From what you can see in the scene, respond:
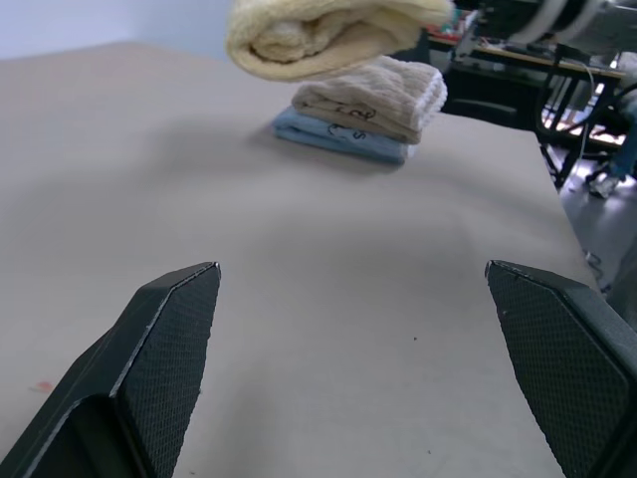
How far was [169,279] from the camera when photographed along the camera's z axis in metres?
0.083

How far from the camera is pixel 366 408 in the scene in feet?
0.615

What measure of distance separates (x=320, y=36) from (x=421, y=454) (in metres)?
0.251

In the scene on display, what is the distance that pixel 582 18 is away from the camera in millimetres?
308

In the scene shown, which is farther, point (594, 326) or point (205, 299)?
point (205, 299)

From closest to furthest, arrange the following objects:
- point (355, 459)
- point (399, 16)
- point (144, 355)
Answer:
point (144, 355) → point (355, 459) → point (399, 16)

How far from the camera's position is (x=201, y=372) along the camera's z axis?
8.8cm

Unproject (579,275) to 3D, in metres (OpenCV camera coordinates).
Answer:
(0.209, 0.026, 0.315)

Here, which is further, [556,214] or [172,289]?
[556,214]

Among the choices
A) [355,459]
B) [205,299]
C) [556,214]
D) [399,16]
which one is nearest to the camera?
[205,299]

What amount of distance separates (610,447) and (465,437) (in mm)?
135

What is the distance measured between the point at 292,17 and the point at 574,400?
255mm

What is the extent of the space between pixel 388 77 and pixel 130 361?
460mm

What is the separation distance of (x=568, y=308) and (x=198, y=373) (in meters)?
0.075

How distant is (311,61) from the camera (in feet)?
0.881

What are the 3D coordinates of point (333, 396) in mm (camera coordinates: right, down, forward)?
(7, 75, 191)

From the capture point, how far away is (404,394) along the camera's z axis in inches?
7.74

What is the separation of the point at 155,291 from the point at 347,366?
0.151 m

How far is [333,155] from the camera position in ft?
1.480

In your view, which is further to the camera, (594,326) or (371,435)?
(371,435)

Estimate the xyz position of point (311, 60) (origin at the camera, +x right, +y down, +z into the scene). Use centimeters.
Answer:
(-0.6, -12.5, 26.9)

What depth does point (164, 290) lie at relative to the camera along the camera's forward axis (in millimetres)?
76

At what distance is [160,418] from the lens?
0.220 ft
